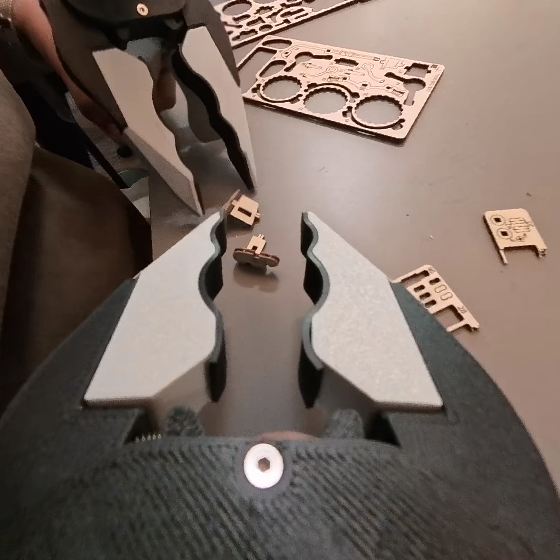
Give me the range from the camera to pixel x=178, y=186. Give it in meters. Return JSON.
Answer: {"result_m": 0.185}
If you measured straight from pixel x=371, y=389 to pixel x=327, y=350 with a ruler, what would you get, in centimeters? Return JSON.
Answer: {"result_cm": 1.2}
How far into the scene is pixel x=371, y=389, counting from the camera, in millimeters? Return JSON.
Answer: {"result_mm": 69}
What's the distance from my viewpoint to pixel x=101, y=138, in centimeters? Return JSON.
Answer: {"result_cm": 131.7}
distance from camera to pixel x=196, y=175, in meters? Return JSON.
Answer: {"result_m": 0.227}
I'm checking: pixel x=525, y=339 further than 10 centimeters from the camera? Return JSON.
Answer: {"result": true}
